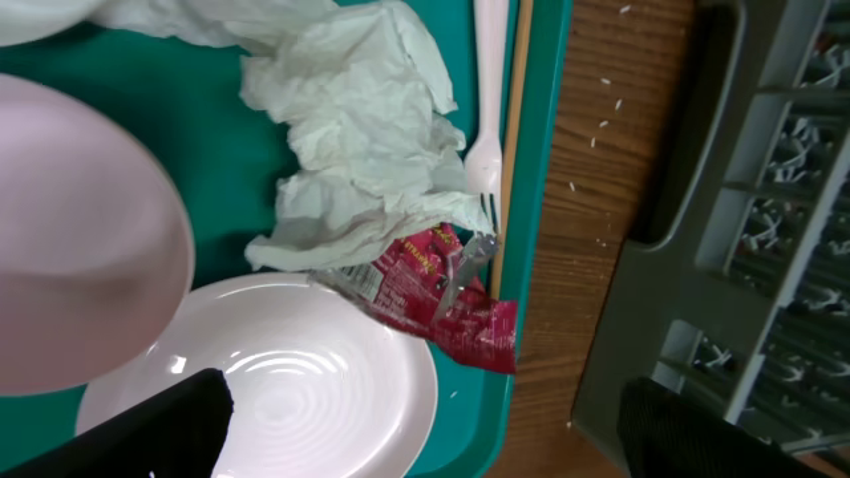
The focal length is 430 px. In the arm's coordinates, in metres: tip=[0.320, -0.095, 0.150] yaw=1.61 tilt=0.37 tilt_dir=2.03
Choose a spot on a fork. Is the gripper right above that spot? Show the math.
Fork: at (482, 163)
Where the gripper would land: (342, 242)
Gap right in the picture: about 0.084 m
Gap up in the picture: about 0.028 m
Picture right, in the arm's axes = (cos(yaw), sin(yaw)) = (cos(1.61), sin(1.61)) = (-0.039, 0.999)
Picture up, in the arm's axes = (-sin(yaw), cos(yaw)) = (-0.999, -0.039)
Move = gap right * picture right + gap up * picture up = 0.084 * (-0.039, 0.999) + 0.028 * (-0.999, -0.039) = (-0.031, 0.083) m
Goal = tip + move = (0.320, -0.095) + (-0.031, 0.083) = (0.289, -0.012) m
Length of the move = sqrt((-0.031)^2 + 0.083^2) = 0.089 m
Lined up (within 0.02 m)? 0.089 >= 0.02, so no
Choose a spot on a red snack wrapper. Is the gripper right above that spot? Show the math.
Red snack wrapper: at (396, 286)
Where the gripper would land: (342, 242)
Gap right in the picture: about 0.031 m
Gap up in the picture: about -0.035 m
Picture right, in the arm's axes = (cos(yaw), sin(yaw)) = (cos(1.61), sin(1.61)) = (-0.039, 0.999)
Picture up, in the arm's axes = (-sin(yaw), cos(yaw)) = (-0.999, -0.039)
Move = gap right * picture right + gap up * picture up = 0.031 * (-0.039, 0.999) + (-0.035) * (-0.999, -0.039) = (0.034, 0.032) m
Goal = tip + move = (0.320, -0.095) + (0.034, 0.032) = (0.354, -0.063) m
Length of the move = sqrt(0.034^2 + 0.032^2) = 0.047 m
Lined up (within 0.02 m)? 0.047 >= 0.02, so no
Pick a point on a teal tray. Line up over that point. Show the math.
Teal tray: at (161, 84)
Where the gripper would land: (342, 242)
Gap right in the picture: about -0.070 m
Gap up in the picture: about 0.068 m
Picture right, in the arm's axes = (cos(yaw), sin(yaw)) = (cos(1.61), sin(1.61)) = (-0.039, 0.999)
Picture up, in the arm's axes = (-sin(yaw), cos(yaw)) = (-0.999, -0.039)
Move = gap right * picture right + gap up * picture up = -0.070 * (-0.039, 0.999) + 0.068 * (-0.999, -0.039) = (-0.065, -0.073) m
Goal = tip + move = (0.320, -0.095) + (-0.065, -0.073) = (0.255, -0.168) m
Length of the move = sqrt((-0.065)^2 + (-0.073)^2) = 0.098 m
Already lined up (within 0.02 m)? 0.098 >= 0.02, so no
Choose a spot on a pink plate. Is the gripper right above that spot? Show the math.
Pink plate: at (96, 233)
Where the gripper would land: (342, 242)
Gap right in the picture: about -0.107 m
Gap up in the picture: about 0.003 m
Picture right, in the arm's axes = (cos(yaw), sin(yaw)) = (cos(1.61), sin(1.61)) = (-0.039, 0.999)
Picture up, in the arm's axes = (-sin(yaw), cos(yaw)) = (-0.999, -0.039)
Move = gap right * picture right + gap up * picture up = -0.107 * (-0.039, 0.999) + 0.003 * (-0.999, -0.039) = (0.001, -0.107) m
Goal = tip + move = (0.320, -0.095) + (0.001, -0.107) = (0.321, -0.202) m
Length of the move = sqrt(0.001^2 + (-0.107)^2) = 0.107 m
Lined up (within 0.02 m)? 0.107 >= 0.02, so no
